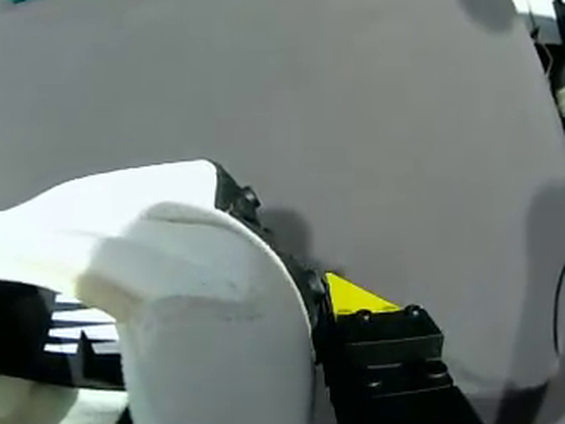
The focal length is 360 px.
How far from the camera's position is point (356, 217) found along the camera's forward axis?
43.2 centimetres

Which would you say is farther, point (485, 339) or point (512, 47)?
point (512, 47)

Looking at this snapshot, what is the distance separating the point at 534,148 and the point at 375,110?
11.12 inches

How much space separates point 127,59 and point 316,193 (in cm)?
30.3

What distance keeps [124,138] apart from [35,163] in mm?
137

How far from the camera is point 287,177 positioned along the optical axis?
0.428 m

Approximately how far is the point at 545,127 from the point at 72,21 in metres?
0.766

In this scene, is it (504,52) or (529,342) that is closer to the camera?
(529,342)

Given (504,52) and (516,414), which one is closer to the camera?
(516,414)

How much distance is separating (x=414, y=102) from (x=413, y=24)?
0.132 metres

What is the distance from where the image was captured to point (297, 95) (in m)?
0.439

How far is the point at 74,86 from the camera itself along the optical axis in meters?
0.410

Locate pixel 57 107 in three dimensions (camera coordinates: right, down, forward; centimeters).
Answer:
(-30.5, -12.4, 40.5)

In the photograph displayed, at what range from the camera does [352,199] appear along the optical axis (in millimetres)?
433

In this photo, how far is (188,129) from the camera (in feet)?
1.384

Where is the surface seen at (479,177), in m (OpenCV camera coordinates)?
(0.274, -0.039, 0.453)

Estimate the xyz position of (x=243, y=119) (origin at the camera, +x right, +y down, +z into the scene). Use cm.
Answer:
(-4.9, -11.1, 42.9)

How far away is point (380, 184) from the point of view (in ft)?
1.439

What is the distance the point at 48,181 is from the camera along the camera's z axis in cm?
39.7

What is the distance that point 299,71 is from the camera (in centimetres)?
44.2

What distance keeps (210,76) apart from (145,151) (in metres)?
0.125
